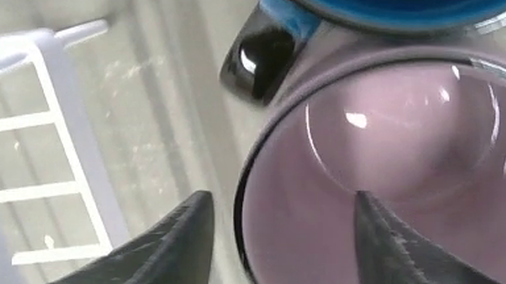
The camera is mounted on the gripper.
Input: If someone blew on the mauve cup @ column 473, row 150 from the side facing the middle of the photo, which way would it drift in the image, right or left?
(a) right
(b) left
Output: a
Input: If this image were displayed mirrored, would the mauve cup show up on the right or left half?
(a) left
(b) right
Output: a
